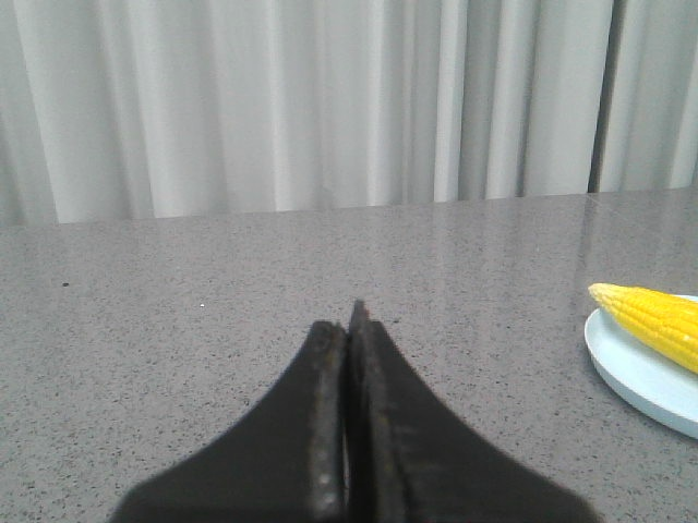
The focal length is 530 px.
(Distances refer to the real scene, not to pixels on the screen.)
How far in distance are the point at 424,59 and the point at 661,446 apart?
0.569 meters

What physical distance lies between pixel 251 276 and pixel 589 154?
21.62 inches

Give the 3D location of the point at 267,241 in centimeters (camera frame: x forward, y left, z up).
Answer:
(67.2, 10.3, -0.5)

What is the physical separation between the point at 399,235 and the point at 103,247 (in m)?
0.369

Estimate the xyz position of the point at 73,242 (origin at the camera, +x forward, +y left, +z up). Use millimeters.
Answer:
(683, 350, -6)

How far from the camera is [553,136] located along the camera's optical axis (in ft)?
2.669

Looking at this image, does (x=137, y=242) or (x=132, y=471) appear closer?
(x=132, y=471)

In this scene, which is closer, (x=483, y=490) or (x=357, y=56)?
(x=483, y=490)

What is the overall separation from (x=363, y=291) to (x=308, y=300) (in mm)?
57

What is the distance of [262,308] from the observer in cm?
51.1

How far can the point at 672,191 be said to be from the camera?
2.702 feet

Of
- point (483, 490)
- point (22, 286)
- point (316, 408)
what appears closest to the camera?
point (483, 490)

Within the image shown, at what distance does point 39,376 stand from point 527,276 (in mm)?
454

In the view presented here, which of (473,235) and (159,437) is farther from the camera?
(473,235)

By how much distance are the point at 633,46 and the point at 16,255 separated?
0.863m

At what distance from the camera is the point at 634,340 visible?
1.428 ft

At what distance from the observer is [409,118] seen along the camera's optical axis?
0.779m

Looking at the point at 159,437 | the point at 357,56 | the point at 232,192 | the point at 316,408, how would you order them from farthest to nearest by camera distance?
the point at 232,192, the point at 357,56, the point at 159,437, the point at 316,408

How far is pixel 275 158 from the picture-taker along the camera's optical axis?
29.98 inches

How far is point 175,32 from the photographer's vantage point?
2.291 feet

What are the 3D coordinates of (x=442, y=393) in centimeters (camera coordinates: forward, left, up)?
(38.5, -6.6, -11.2)

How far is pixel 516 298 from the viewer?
0.518 m

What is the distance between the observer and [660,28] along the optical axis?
768mm
